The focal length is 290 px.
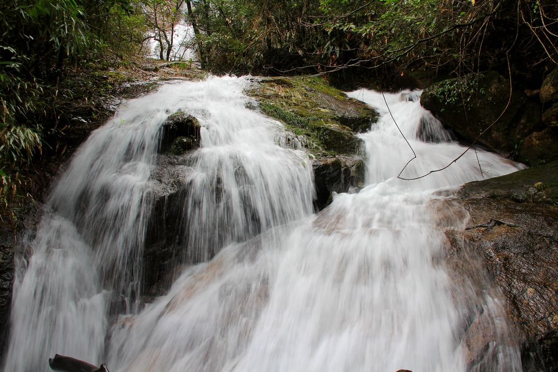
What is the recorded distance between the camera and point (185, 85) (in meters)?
6.71

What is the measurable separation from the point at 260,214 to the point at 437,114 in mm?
4251

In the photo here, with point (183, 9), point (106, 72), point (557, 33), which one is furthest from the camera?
point (183, 9)

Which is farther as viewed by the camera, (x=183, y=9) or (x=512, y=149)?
(x=183, y=9)

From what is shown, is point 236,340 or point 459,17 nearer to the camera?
point 236,340

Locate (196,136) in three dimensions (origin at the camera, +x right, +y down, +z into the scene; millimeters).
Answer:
(-1279, -769, 4469)

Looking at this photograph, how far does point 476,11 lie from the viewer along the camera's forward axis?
4090mm

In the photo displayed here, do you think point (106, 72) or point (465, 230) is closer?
point (465, 230)

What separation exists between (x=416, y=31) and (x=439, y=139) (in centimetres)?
228

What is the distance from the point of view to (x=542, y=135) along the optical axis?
446 centimetres

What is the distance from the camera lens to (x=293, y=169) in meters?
4.22

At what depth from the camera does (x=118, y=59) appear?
275 inches

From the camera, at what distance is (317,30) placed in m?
8.00

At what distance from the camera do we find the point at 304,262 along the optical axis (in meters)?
3.18

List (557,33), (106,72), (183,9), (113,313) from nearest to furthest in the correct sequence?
(113,313) < (557,33) < (106,72) < (183,9)

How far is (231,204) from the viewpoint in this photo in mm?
3811

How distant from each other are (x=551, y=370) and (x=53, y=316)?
4.17 m

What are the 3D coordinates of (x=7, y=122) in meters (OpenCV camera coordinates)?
(-3.20, -0.75, 3.40)

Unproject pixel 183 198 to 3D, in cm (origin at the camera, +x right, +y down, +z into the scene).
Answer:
(-120, 16, 365)

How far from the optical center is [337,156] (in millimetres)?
4816

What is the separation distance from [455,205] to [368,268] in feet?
4.42

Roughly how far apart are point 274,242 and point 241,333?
47.2 inches

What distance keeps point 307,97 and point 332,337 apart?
5.12m
